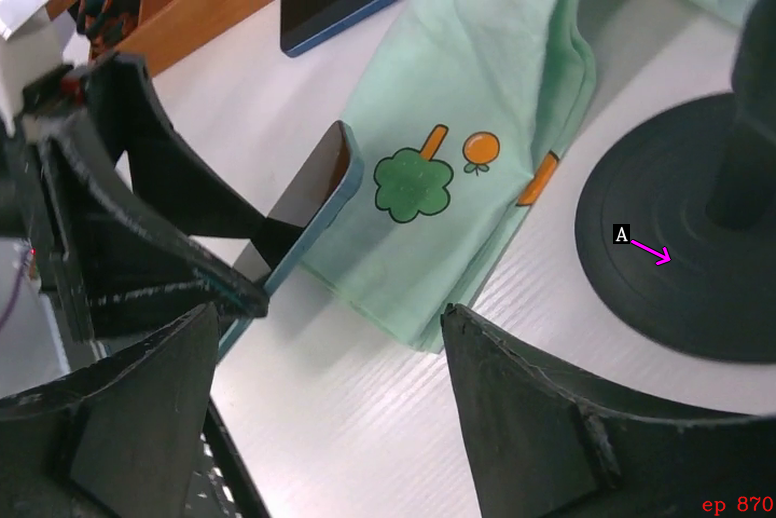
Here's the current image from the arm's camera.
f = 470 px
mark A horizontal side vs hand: Right.
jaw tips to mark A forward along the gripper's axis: 3.8 cm.
